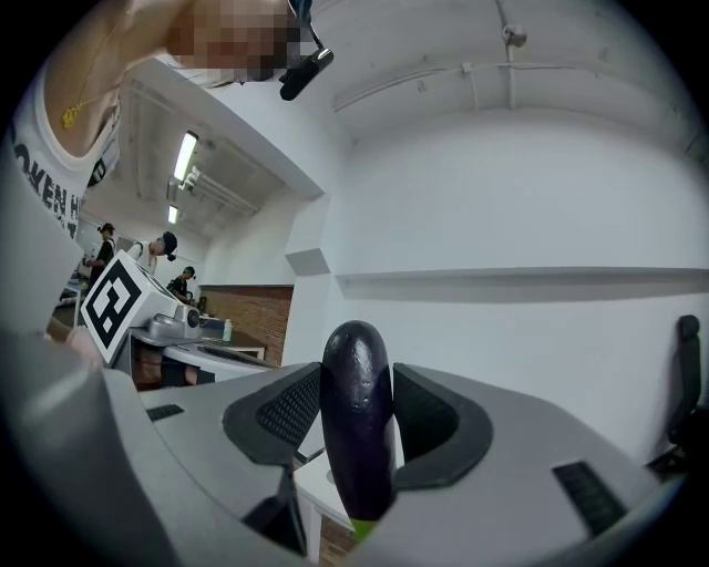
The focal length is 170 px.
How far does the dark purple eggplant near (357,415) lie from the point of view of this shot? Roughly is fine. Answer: 9 cm
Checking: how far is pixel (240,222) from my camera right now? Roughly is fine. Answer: 336 cm
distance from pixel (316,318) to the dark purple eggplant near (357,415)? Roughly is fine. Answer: 118 cm
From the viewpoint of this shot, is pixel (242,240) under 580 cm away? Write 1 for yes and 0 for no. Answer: 1
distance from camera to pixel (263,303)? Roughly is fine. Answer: 208 cm
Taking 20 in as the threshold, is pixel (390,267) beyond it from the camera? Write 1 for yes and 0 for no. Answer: 1
